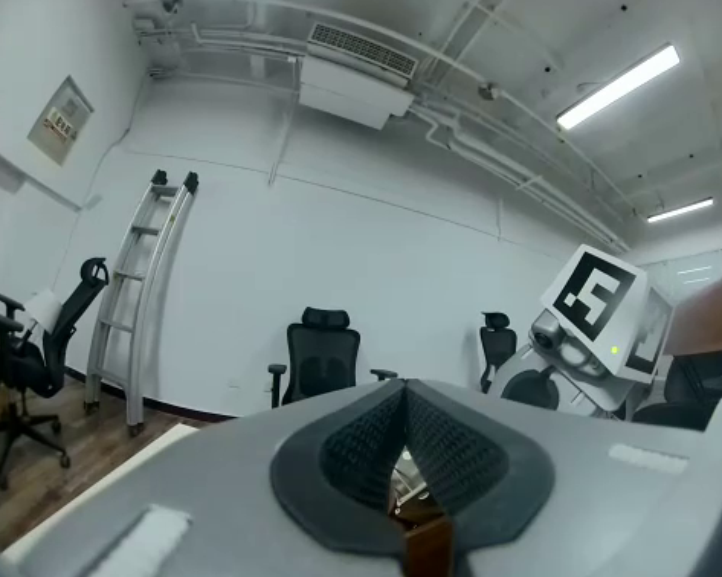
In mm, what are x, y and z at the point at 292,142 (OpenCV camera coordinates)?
(-2329, -4512, 6547)

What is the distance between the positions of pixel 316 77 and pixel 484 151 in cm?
558.7

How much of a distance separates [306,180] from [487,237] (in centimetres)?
685.4

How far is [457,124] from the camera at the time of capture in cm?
567.6

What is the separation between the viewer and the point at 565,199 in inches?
270.69

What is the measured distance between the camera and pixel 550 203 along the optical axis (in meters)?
7.690

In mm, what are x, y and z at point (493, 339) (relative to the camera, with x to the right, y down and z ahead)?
(3985, 1640, 6200)

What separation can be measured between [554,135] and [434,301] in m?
9.016

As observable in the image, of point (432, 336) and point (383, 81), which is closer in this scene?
point (383, 81)

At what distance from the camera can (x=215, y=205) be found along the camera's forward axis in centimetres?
590.5

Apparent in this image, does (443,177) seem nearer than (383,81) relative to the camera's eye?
No

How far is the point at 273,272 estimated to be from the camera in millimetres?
6105

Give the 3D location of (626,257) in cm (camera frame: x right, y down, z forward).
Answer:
(1796.8, -191.5, 929.3)

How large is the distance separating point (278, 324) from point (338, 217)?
3392 mm

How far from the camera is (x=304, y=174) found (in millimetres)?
6544

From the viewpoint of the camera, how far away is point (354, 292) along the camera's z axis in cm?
653.8

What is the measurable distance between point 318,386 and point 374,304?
290.1cm

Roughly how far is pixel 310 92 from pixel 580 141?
11.006m

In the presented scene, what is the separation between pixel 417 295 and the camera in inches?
274.24

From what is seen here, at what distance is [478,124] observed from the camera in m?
6.842
